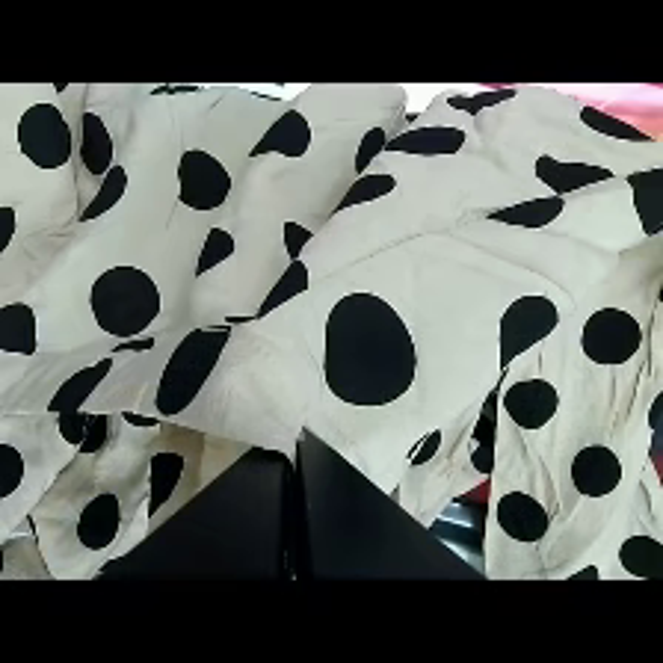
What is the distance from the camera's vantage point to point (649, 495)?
394mm

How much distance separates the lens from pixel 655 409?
35.6 centimetres

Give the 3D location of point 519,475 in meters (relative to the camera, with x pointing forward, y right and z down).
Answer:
(0.378, 0.129, 0.060)

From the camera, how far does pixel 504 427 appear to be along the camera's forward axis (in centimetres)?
36.9

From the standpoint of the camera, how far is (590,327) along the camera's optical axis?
35.1cm

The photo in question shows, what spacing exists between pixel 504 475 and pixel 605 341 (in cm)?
8.9

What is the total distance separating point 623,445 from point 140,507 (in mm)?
266

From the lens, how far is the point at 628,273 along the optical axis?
0.340m

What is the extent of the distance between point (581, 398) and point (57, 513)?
11.71 inches

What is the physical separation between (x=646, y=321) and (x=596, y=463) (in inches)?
3.16

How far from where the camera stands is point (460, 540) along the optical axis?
39.7 cm

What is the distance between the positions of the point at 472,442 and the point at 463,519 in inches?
1.91

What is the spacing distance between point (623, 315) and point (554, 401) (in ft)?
0.180

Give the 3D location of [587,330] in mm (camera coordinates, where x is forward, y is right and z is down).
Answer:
(352, 155, -20)

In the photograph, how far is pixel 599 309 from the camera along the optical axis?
34.8 cm

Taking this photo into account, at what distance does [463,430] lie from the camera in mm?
376

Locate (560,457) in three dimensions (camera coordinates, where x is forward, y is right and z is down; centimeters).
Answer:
(37.0, 14.9, 4.9)

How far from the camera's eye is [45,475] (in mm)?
377
